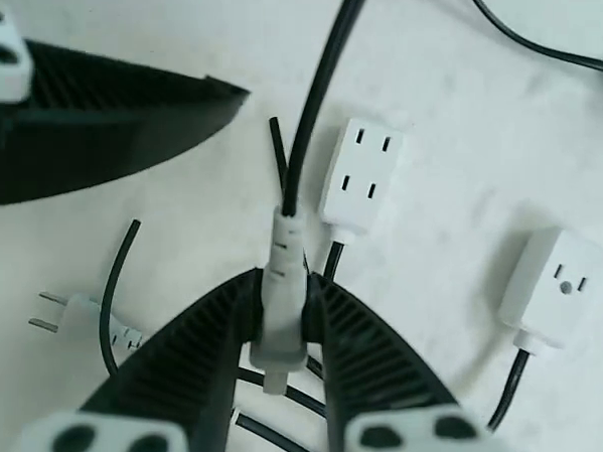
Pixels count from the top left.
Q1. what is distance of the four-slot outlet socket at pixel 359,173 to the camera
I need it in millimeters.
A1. 205 mm.

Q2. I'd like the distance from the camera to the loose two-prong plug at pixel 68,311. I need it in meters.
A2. 0.214 m.

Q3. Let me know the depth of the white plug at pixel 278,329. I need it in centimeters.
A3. 12.3 cm.

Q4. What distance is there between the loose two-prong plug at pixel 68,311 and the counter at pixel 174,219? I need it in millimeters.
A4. 65 mm.

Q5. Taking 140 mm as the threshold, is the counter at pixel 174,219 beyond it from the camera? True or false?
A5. True.

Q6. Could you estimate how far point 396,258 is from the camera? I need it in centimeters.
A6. 22.4 cm.

